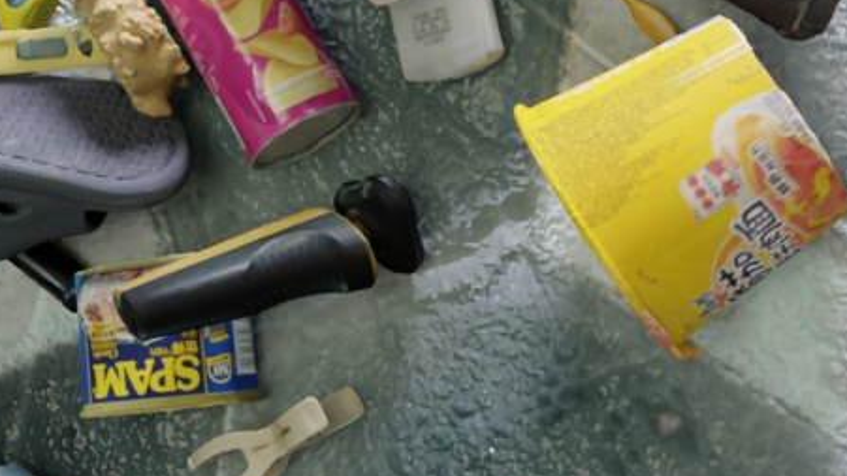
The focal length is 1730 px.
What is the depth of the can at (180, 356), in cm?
97.0
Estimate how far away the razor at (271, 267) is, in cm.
92.0
